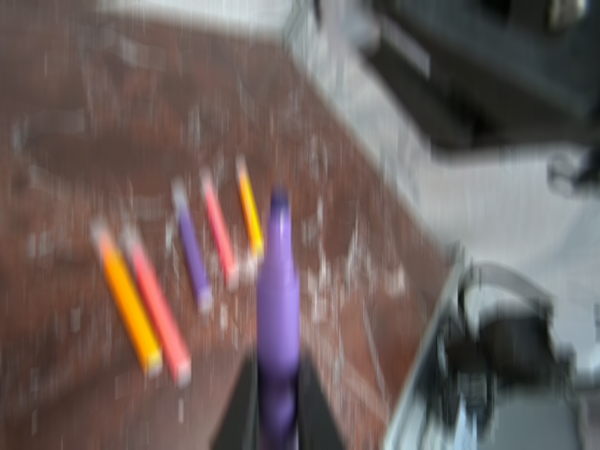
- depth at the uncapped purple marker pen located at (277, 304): 75 mm
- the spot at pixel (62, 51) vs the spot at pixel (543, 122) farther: The spot at pixel (62, 51)
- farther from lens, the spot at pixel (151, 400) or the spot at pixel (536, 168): The spot at pixel (536, 168)
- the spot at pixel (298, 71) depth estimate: 650 mm
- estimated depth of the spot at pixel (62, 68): 288 mm
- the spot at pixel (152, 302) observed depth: 226 mm
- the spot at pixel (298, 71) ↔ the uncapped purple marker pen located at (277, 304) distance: 696 mm
